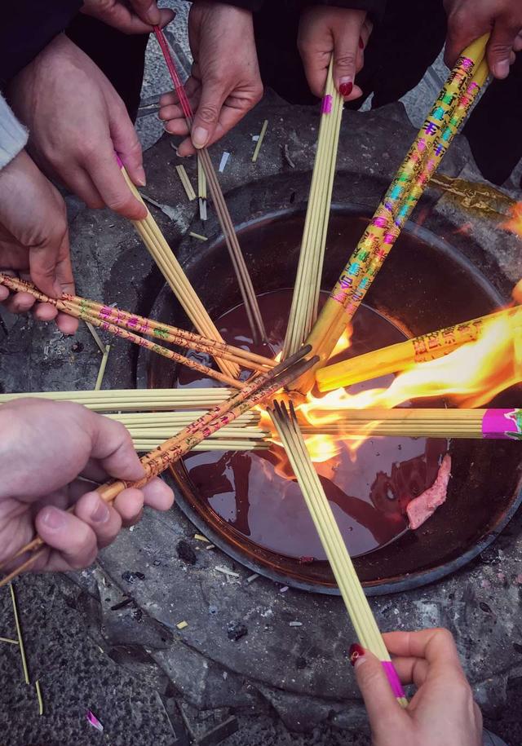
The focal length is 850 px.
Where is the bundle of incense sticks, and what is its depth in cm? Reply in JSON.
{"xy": [399, 200], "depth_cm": 72.4}
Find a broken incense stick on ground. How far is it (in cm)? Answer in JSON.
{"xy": [19, 633], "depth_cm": 85.7}
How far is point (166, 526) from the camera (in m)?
0.771
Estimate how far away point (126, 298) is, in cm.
83.1
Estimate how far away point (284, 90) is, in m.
0.896
